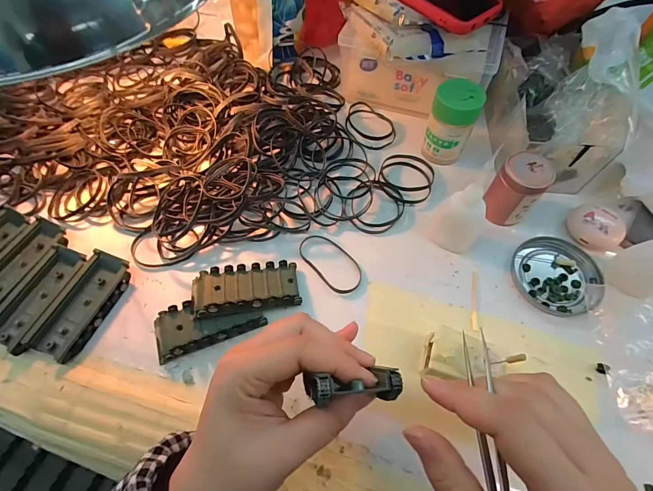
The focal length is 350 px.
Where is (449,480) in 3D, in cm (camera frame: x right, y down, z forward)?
(5.6, 10.8, 15.9)

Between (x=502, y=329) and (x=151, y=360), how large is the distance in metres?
0.313

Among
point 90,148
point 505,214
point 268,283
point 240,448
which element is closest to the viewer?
point 240,448

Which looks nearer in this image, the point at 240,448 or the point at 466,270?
the point at 240,448

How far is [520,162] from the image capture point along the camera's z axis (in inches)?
12.70

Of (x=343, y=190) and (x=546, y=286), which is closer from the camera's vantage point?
(x=546, y=286)

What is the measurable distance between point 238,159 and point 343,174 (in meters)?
0.119

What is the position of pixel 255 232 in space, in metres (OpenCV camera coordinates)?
(-0.074, -0.014, 0.362)

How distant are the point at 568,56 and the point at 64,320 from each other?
609 mm

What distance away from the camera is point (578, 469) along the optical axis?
5.62 inches

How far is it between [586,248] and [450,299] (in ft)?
0.493

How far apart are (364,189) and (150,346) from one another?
0.261 m

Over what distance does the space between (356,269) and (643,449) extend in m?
0.259

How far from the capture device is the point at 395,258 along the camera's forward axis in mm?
349

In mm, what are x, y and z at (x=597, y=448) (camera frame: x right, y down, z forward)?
(121, 91, 154)

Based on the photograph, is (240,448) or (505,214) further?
(505,214)

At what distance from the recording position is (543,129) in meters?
0.364

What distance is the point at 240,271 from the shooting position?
323 millimetres

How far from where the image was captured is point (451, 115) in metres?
0.357

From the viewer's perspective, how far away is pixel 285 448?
0.585 feet

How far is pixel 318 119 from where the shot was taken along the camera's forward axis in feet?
1.353

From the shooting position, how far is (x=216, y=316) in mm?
307

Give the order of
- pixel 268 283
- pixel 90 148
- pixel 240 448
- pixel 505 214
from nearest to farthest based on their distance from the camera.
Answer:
pixel 240 448, pixel 268 283, pixel 505 214, pixel 90 148
